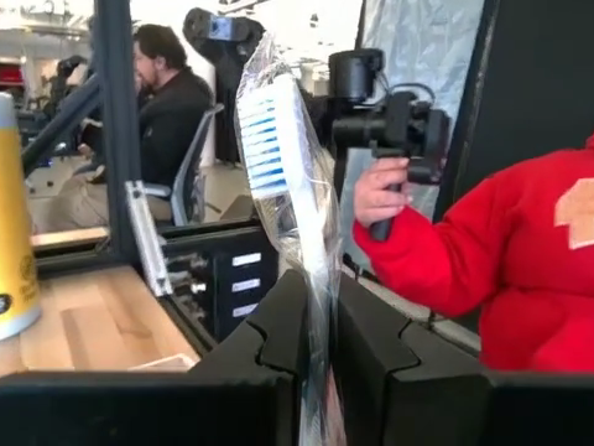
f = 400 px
### How far from the camera would you say point [142, 219] is?
Roughly 49.0 cm.

### Measured from the camera, is point [452, 352] farther than point [386, 172]? (yes/no)
No.

### In this picture, how far from the camera is point [212, 311]?
Roughly 63.1 cm.

